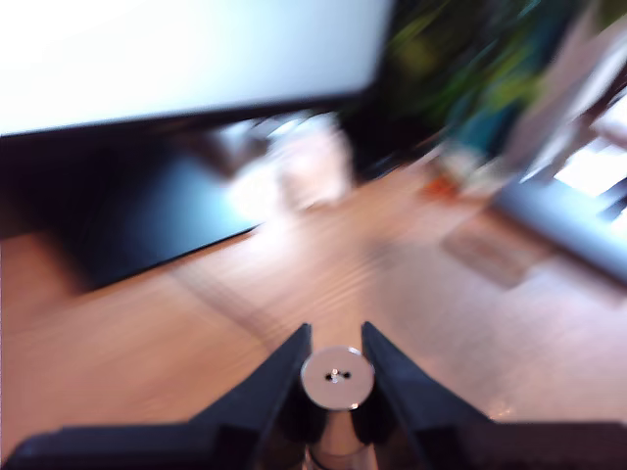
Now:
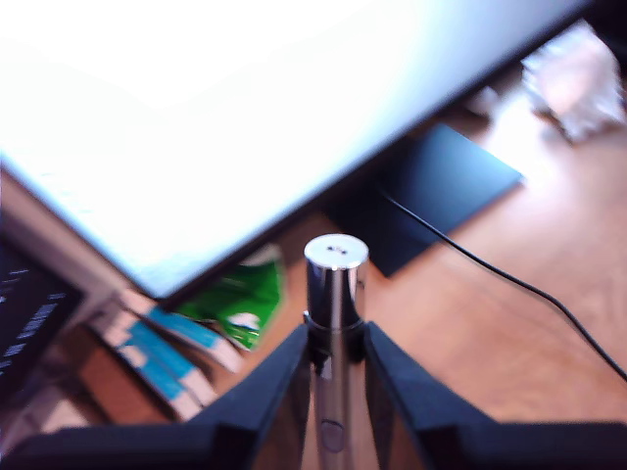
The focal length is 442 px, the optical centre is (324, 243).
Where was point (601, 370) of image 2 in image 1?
hidden
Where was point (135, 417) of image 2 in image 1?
out of view
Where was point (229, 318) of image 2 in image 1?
out of view
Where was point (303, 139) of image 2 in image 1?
[57, 56]
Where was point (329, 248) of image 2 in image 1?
moved
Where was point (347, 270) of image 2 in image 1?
moved
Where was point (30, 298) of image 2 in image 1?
out of view
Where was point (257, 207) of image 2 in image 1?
out of view
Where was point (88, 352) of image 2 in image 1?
out of view
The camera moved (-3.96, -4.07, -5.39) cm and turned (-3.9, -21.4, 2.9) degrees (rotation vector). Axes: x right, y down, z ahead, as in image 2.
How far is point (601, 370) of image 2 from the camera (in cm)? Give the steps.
Match in image 1: hidden, so can't triangulate
Depth ≈ 37.5 cm
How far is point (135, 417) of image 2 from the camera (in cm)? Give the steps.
Match in image 1: out of view, so can't triangulate
Depth ≈ 39.8 cm
